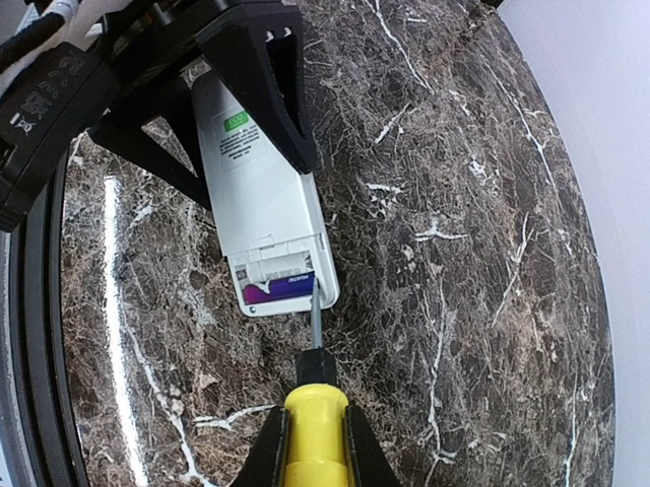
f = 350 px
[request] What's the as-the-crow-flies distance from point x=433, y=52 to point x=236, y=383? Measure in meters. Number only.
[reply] 0.491
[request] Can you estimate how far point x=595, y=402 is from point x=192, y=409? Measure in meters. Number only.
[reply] 0.545
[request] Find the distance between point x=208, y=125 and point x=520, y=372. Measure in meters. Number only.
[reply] 0.404
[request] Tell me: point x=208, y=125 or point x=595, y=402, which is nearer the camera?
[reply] point x=208, y=125
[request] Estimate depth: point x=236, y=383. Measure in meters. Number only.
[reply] 0.269
